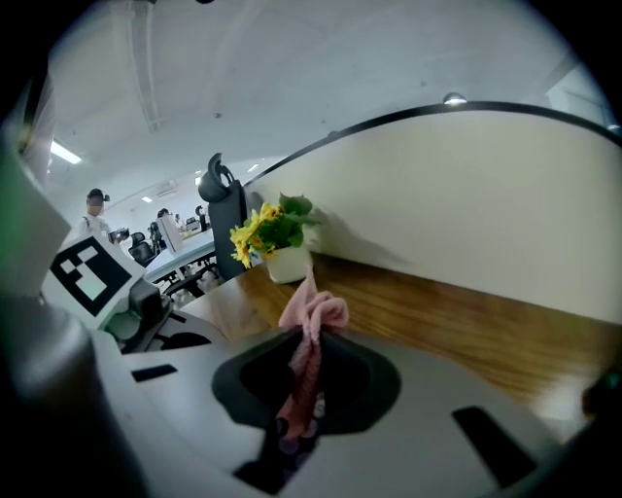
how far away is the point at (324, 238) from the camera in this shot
From the viewpoint of this photo, the point at (324, 238) is 37.9cm away.
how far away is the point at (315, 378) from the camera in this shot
From the viewpoint of this photo, the point at (315, 378) is 9.2cm away.
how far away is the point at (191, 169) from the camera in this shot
From the viewpoint of this photo, the point at (191, 169) is 269.5cm away.
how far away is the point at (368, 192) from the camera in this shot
From the viewpoint of this photo, the point at (368, 192) is 24.5cm away.
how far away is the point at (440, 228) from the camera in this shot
From the viewpoint of this photo, the point at (440, 228) is 17.9cm away.
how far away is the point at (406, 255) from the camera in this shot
From the viewpoint of this photo, the point at (406, 255) is 23.7cm away.
